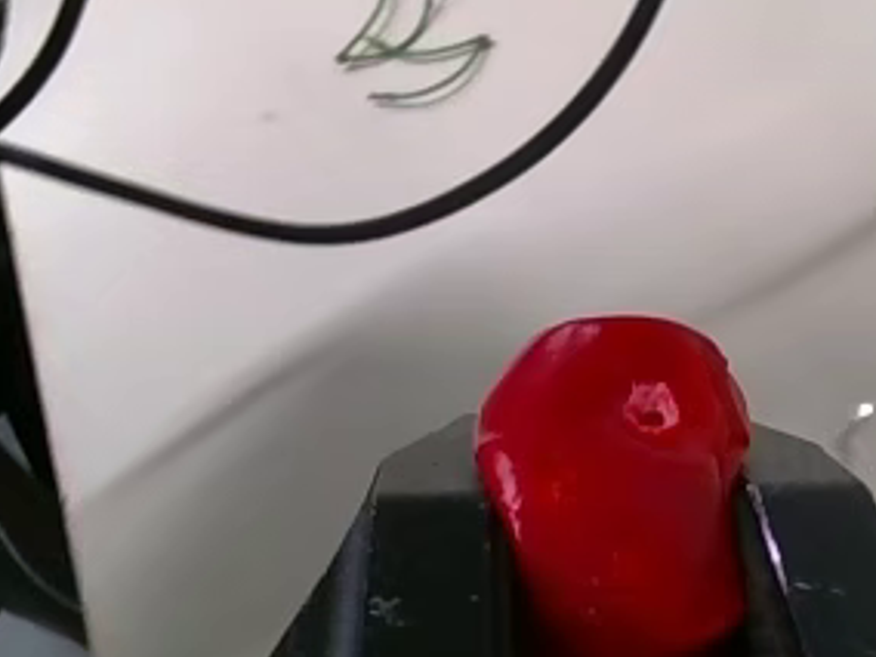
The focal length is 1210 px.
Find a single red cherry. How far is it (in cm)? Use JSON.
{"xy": [615, 482], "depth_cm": 7.4}
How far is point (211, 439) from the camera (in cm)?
33.6
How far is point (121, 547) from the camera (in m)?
0.328
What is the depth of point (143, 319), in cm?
37.9
